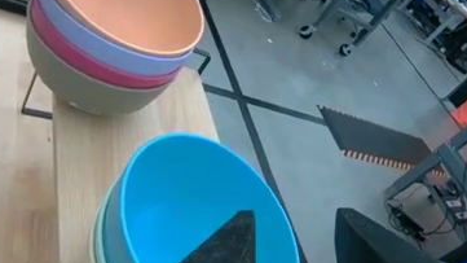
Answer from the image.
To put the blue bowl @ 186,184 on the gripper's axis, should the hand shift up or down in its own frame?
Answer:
Down
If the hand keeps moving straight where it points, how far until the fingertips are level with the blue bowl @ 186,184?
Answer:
Around 20.6 centimeters
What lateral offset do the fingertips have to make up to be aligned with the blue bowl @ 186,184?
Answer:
6.2 centimeters to the left
